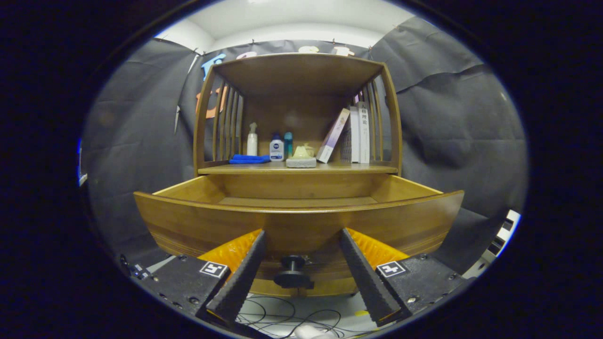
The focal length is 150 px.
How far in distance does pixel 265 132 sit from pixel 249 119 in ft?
0.36

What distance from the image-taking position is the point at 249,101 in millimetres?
630

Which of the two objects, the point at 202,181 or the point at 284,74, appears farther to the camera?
the point at 284,74

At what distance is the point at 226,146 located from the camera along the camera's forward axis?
1.690ft

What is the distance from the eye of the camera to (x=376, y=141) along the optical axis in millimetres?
478

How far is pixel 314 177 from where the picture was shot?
0.41 m

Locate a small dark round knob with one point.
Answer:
[293,272]

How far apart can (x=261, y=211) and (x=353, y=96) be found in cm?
70.6

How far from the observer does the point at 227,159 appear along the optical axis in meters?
0.51

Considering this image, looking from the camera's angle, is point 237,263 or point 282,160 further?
point 282,160

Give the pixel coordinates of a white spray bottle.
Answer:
[252,140]

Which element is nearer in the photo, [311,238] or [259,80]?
[311,238]

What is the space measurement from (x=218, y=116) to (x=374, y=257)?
55.4 centimetres

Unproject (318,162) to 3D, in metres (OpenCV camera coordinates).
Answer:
(0.043, -0.035, 0.526)

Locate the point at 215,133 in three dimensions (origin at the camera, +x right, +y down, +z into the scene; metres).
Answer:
(-0.293, -0.142, 0.414)

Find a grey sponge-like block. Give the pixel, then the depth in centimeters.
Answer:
[301,162], 35.5 centimeters

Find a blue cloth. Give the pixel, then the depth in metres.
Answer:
[248, 159], 0.527 metres

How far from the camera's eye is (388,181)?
351 millimetres

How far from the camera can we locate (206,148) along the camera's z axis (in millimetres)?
913

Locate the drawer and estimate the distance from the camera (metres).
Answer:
(301, 214), 0.137 metres

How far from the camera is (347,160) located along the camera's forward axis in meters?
0.57

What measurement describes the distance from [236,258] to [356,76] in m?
0.63
